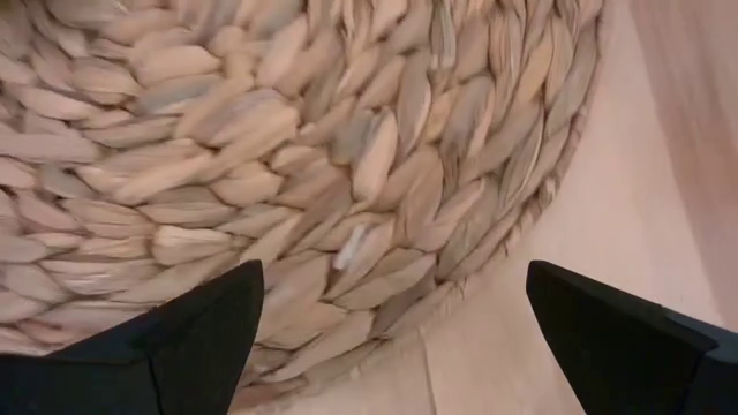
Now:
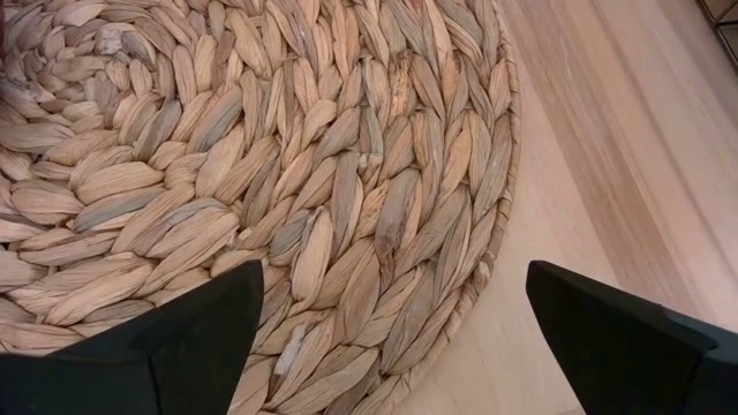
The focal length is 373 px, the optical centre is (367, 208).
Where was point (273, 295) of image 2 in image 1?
[333, 194]
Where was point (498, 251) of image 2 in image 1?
[567, 170]
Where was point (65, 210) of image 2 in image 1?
[124, 91]
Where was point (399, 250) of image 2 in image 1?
[465, 160]
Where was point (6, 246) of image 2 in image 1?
[69, 124]
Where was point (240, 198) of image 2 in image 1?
[301, 94]
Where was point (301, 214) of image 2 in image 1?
[365, 114]
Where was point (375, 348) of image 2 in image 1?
[432, 254]
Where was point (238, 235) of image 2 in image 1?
[298, 131]
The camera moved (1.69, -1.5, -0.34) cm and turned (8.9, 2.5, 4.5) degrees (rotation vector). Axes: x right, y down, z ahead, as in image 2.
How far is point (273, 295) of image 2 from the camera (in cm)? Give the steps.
Match in image 1: (333, 194)
Lens distortion: small
Corrected for the turn = (333, 194) rotated by (-8.9, -2.5, -4.5) degrees = (317, 256)
Disparity in x = 317 - 273 = 44 px
Pixels from centre = 317 - 367 = -50 px
Depth = (focal length * move right - pixels from centre * move ahead) / disparity = (373 * 1.69 - (-50) * (-0.34)) / 44 = (630.37 - 17) / 44 = 613.37 / 44 = 13.9 cm
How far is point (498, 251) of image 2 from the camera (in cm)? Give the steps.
Match in image 1: (567, 170)
Lens distortion: small
Corrected for the turn = (567, 170) rotated by (-8.9, -2.5, -4.5) degrees = (544, 214)
Disparity in x = 544 - 498 = 46 px
Pixels from centre = 544 - 367 = 177 px
Depth = (focal length * move right - pixels from centre * move ahead) / disparity = (373 * 1.69 - 177 * (-0.34)) / 46 = (630.37 - (-60.18)) / 46 = 690.55 / 46 = 15.0 cm
